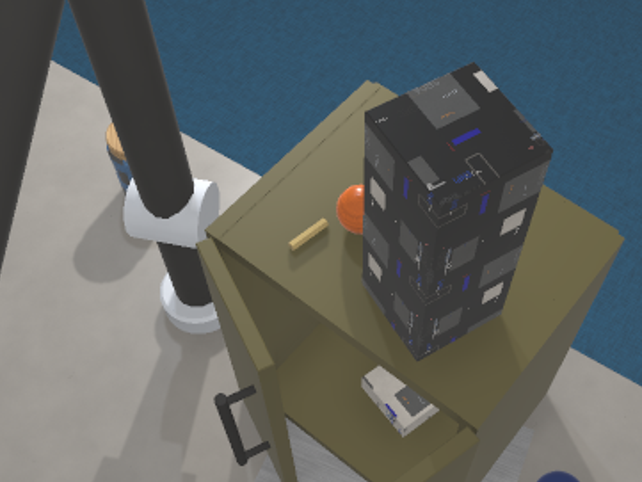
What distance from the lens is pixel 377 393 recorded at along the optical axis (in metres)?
0.927

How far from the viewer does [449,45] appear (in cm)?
240.4

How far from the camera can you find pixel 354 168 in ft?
2.410

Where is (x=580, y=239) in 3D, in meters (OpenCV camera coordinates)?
(0.214, -0.001, 0.688)

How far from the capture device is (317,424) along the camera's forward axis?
0.942 meters

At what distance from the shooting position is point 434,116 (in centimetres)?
49.7

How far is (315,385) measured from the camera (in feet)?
3.172

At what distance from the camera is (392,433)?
93.2 centimetres

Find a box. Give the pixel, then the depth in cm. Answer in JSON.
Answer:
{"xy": [447, 205], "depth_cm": 46.6}

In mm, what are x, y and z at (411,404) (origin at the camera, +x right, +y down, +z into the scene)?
(100, 179, 919)

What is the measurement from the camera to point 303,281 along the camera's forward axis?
67.6 cm
